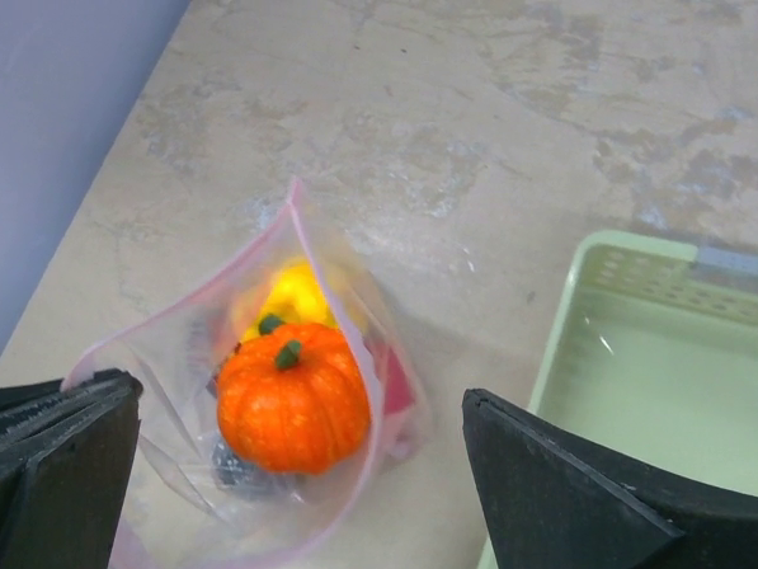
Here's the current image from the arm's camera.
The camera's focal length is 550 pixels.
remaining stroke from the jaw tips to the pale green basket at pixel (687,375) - 14.9 cm
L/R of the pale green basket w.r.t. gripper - right
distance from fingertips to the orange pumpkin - 9.7 cm
